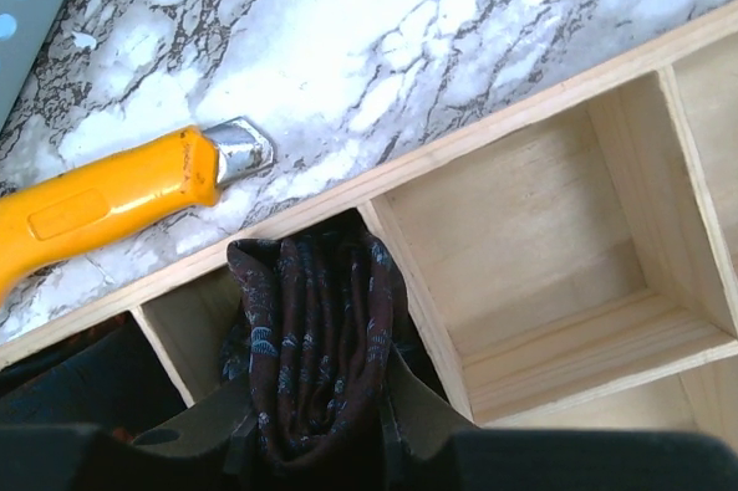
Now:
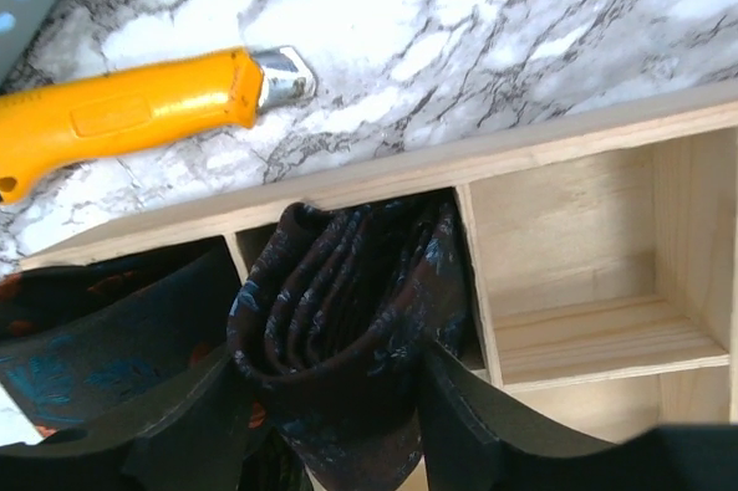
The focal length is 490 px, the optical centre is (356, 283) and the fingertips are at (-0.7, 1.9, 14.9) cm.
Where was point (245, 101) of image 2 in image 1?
[201, 178]
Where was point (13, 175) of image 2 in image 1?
out of view
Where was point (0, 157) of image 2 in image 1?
out of view
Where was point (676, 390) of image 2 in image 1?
[702, 397]
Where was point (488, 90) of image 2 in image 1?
[455, 125]
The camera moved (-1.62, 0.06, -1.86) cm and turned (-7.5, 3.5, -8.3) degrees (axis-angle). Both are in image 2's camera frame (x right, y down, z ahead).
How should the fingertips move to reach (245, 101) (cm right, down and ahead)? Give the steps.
Same point in image 1: (201, 178)
Lens distortion: small
Corrected for the turn = (201, 178) rotated by (7.5, -3.5, 8.3) degrees = (183, 80)
Shift in x = 183 − 245 = -62 px
Pixels from centre = 183 − 356 = -173 px
Depth = (focal length × move right − pixels from centre × move ahead) / shift = (490 × (-1.62) − (-173) × (-1.86)) / (-62) = (-793.8 − 321.78) / (-62) = -1115.58 / (-62) = 18.0 cm
Right of the camera = (x − centre x) × depth / focal length = (245 − 356) × 18.0 / 490 = -4.1 cm
Down from the camera = (y − centre y) × depth / focal length = (101 − 283) × 18.0 / 490 = -6.7 cm
From the fingertips = (right, down, depth) − fingertips = (-4.1, -6.7, 18.0) − (-0.7, 1.9, 14.9) = (-3.4, -8.6, 3.1) cm
Would the fingertips close on that exact spot? no
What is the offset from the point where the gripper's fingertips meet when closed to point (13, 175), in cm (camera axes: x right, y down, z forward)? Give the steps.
Same point in image 1: out of view, so can't triangulate
Estimated depth ≈ 19.3 cm
Right of the camera ≈ -13.7 cm
Down from the camera ≈ -4.3 cm
From the fingertips = (right, down, depth) − fingertips = (-13.7, -4.3, 19.3) − (-0.7, 1.9, 14.9) = (-13.0, -6.2, 4.4) cm
Would the fingertips close on that exact spot? no
